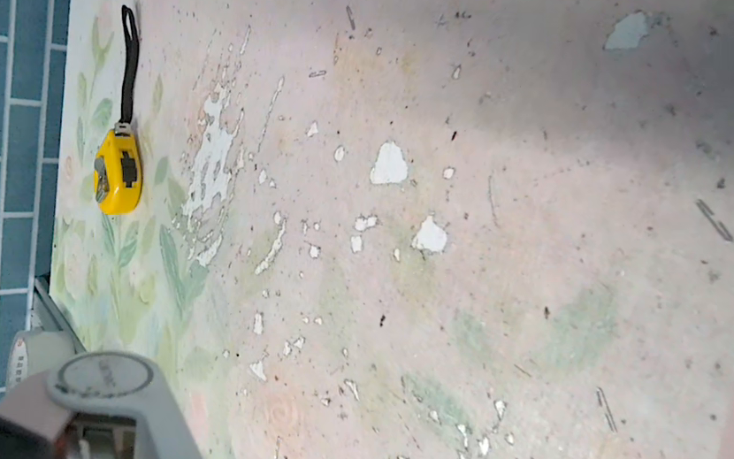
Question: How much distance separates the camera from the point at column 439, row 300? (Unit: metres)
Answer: approx. 0.247 metres

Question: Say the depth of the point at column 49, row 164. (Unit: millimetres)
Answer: approx. 651 millimetres

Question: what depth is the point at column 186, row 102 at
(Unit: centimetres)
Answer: approx. 39.1 centimetres

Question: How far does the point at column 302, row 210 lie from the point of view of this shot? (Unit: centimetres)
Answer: approx. 30.5 centimetres

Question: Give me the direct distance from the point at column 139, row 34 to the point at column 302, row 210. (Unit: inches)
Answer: approx. 9.7 inches

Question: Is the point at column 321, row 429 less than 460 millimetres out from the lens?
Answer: yep

